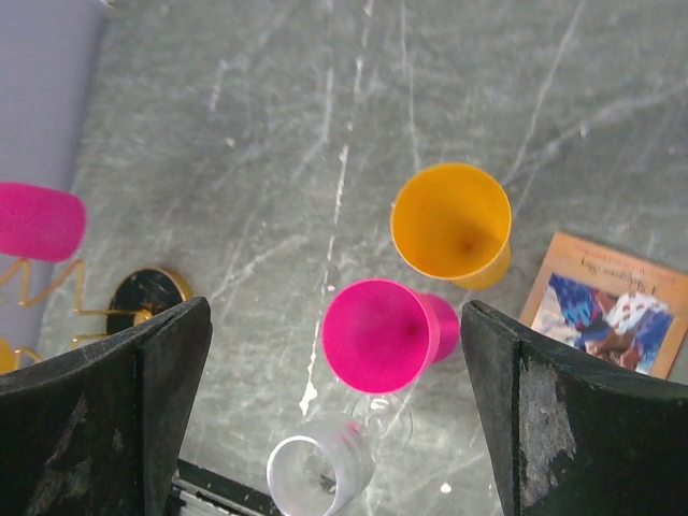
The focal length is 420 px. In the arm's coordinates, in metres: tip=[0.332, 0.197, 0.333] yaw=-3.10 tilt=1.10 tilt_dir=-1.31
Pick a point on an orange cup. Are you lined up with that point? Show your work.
Orange cup: pixel (453, 210)
Going straight down, the gripper lands at: (470, 320)
Offset right in the picture ~ 0.004 m
Offset up in the picture ~ 0.090 m
Picture right, in the arm's axes = (cos(yaw), sin(yaw)) = (cos(-3.10), sin(-3.10)) = (-0.999, -0.042)
Picture up, in the arm's axes = (-sin(yaw), cos(yaw)) = (0.042, -0.999)
Move = offset right * picture right + offset up * picture up = 0.004 * (-0.999, -0.042) + 0.090 * (0.042, -0.999) = (0.000, -0.090) m
Target = tip + move = (0.332, 0.197) + (0.000, -0.090) = (0.332, 0.107) m
Distance to move = sqrt(0.000**2 + (-0.090)**2) = 0.090 m
Lined up (within 0.02 m)? 0.090 >= 0.02, so no
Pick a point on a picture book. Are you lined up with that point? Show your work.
Picture book: pixel (615, 305)
Going straight down, the gripper lands at: (470, 320)
Offset right in the picture ~ 0.133 m
Offset up in the picture ~ 0.012 m
Picture right, in the arm's axes = (cos(yaw), sin(yaw)) = (cos(-3.10), sin(-3.10)) = (-0.999, -0.042)
Picture up, in the arm's axes = (-sin(yaw), cos(yaw)) = (0.042, -0.999)
Move = offset right * picture right + offset up * picture up = 0.133 * (-0.999, -0.042) + 0.012 * (0.042, -0.999) = (-0.132, -0.018) m
Target = tip + move = (0.332, 0.197) + (-0.132, -0.018) = (0.200, 0.179) m
Distance to move = sqrt((-0.132)**2 + (-0.018)**2) = 0.133 m
Lined up (within 0.02 m)? 0.133 >= 0.02, so no
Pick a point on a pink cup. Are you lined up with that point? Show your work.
Pink cup: pixel (41, 219)
Going straight down, the gripper lands at: (470, 320)
Offset right in the picture ~ -0.407 m
Offset up in the picture ~ 0.101 m
Picture right, in the arm's axes = (cos(yaw), sin(yaw)) = (cos(-3.10), sin(-3.10)) = (-0.999, -0.042)
Picture up, in the arm's axes = (-sin(yaw), cos(yaw)) = (0.042, -0.999)
Move = offset right * picture right + offset up * picture up = -0.407 * (-0.999, -0.042) + 0.101 * (0.042, -0.999) = (0.411, -0.084) m
Target = tip + move = (0.332, 0.197) + (0.411, -0.084) = (0.743, 0.113) m
Distance to move = sqrt(0.411**2 + (-0.084)**2) = 0.419 m
Lined up (within 0.02 m)? 0.419 >= 0.02, so no
